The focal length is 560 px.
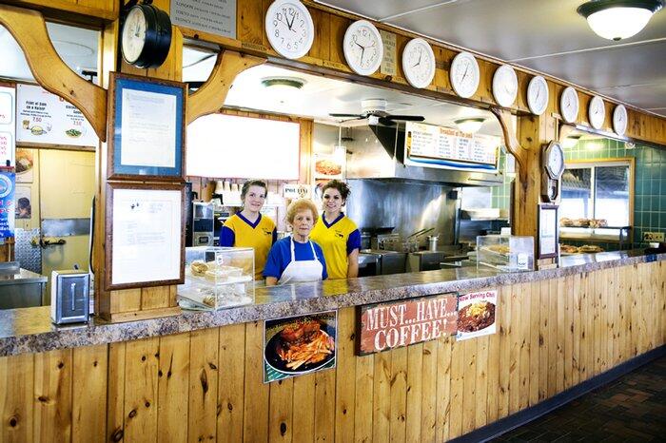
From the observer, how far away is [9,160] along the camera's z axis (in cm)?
568

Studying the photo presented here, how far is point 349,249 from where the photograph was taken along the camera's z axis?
4.52m

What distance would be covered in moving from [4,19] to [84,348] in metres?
1.30

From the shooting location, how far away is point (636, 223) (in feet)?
28.0

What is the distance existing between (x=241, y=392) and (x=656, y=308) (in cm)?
555

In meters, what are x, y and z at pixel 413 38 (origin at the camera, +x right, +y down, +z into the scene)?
(0.54, -1.23, 3.75)

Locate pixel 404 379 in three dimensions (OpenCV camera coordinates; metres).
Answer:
(0.45, 0.99, 3.48)

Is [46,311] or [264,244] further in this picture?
[264,244]

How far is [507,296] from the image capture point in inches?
165

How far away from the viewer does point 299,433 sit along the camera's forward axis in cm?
298

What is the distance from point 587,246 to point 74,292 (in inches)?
279

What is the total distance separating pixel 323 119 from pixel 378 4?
4363mm

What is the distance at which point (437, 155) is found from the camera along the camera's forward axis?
715 cm

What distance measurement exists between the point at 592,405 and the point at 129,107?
4.43 meters

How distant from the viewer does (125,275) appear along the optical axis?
236cm

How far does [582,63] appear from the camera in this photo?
14.9 ft

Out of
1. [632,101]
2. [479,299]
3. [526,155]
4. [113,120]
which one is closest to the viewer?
[113,120]

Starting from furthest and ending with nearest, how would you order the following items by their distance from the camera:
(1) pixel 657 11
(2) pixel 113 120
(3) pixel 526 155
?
1. (3) pixel 526 155
2. (1) pixel 657 11
3. (2) pixel 113 120

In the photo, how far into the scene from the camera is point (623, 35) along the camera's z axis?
3297 mm

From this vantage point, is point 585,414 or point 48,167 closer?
point 585,414

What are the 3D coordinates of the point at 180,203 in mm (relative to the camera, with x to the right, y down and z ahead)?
(-690, -80, 2525)

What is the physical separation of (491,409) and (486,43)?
2.65 m

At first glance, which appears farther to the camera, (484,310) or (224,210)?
(224,210)
